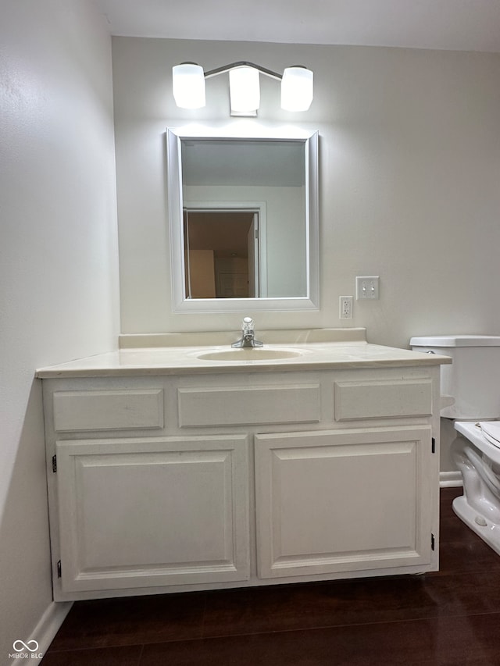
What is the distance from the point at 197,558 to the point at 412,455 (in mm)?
708

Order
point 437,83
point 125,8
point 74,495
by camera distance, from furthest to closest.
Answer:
point 437,83, point 125,8, point 74,495

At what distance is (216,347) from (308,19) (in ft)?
4.57

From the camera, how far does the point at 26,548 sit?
35.7 inches

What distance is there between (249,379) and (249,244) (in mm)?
759

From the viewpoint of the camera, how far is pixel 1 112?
81 centimetres

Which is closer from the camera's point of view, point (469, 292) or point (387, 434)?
point (387, 434)

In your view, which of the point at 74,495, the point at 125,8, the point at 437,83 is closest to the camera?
the point at 74,495

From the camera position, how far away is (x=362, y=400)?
3.56ft

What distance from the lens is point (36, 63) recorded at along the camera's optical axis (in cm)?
95

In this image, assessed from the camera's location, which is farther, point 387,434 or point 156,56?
point 156,56

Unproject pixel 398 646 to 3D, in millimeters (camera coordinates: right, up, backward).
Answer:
(386, -815, -940)

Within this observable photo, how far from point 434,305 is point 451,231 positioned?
35 centimetres

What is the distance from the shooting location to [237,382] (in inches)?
41.3

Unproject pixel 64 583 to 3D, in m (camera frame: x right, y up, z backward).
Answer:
(-0.52, -0.71, -1.02)

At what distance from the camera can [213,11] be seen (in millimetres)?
1426

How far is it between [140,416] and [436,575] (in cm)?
110

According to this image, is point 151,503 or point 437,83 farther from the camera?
point 437,83

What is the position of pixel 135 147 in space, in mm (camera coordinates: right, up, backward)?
(-491, 797, -1555)

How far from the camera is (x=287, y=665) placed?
0.90 m

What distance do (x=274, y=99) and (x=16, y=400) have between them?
1.54 metres

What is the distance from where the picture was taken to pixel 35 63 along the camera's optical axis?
0.95 metres

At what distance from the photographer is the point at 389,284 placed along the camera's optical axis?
1.68 metres
